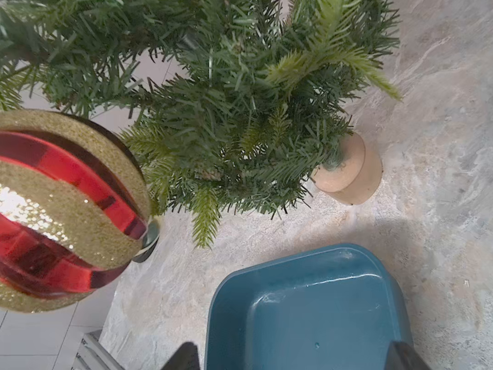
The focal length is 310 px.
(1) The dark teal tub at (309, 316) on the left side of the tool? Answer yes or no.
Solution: no
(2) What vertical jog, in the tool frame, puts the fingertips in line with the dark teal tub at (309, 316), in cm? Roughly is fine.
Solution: down: 22 centimeters
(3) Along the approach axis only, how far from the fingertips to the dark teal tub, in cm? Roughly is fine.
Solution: 21 centimeters
